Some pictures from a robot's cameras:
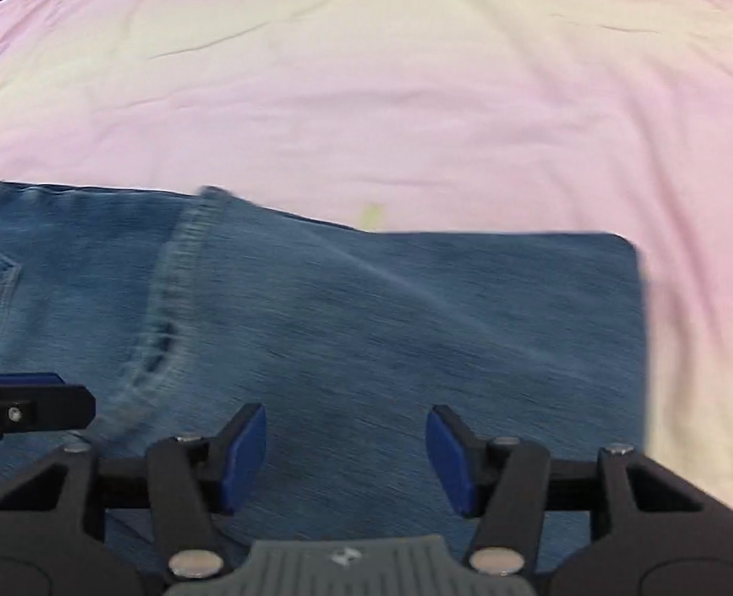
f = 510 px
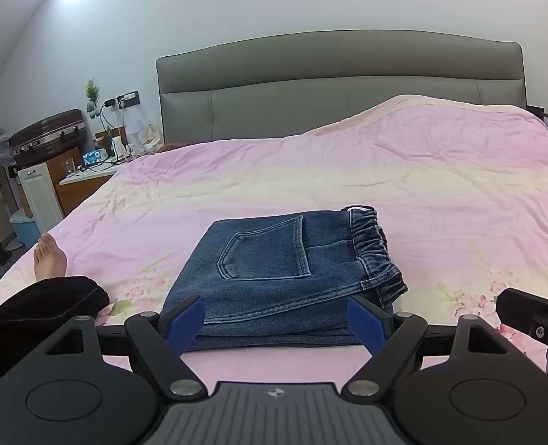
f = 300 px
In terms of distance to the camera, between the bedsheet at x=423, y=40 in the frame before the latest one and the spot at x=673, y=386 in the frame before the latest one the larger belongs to the bedsheet at x=423, y=40 in the frame before the latest one.
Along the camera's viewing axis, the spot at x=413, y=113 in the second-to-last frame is 37.1 cm out.
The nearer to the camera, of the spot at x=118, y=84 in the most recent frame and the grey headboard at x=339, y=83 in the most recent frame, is the grey headboard at x=339, y=83 in the most recent frame.
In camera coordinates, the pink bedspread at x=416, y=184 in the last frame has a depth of 67.8 cm.
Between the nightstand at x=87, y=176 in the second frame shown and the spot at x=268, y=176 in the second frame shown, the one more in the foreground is the spot at x=268, y=176 in the second frame shown.
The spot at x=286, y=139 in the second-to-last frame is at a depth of 37.2 cm.
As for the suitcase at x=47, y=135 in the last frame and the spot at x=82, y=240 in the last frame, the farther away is the suitcase at x=47, y=135 in the last frame.
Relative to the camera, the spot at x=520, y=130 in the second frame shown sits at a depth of 79.6 cm.
